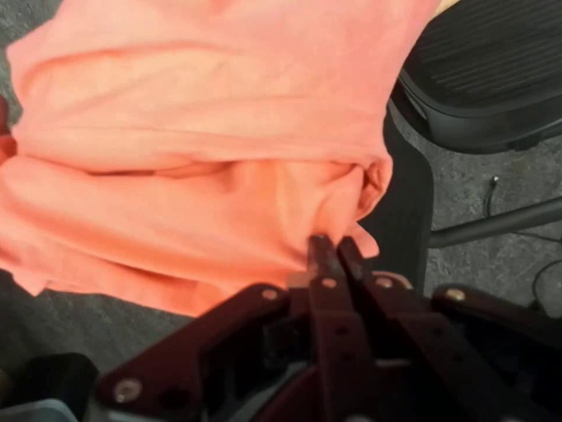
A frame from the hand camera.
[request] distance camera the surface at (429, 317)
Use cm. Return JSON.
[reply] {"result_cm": 10.6}
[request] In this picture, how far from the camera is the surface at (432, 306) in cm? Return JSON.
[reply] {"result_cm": 12.1}
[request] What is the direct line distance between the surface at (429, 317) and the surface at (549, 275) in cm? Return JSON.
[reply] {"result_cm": 157.6}
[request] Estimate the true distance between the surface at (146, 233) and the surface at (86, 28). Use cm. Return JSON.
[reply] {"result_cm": 8.3}
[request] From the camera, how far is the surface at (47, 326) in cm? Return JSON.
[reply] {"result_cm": 175.8}
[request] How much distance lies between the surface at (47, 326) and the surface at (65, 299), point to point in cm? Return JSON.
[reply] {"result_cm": 20.8}
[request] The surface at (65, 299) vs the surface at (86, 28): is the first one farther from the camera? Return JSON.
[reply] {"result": true}
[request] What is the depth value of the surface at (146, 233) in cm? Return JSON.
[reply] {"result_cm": 16.5}
